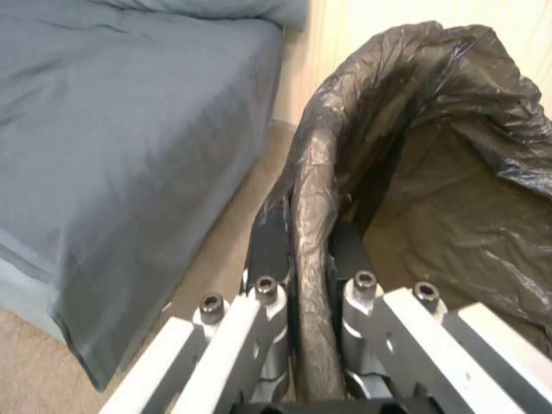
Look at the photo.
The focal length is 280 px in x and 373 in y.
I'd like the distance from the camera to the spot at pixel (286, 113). 1013 mm
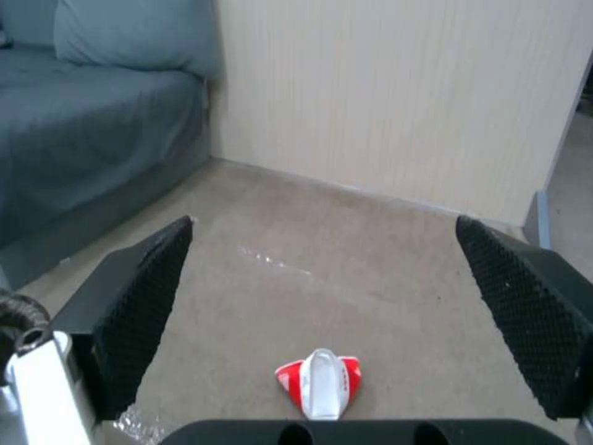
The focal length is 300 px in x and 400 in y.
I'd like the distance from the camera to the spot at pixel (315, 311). 707 mm
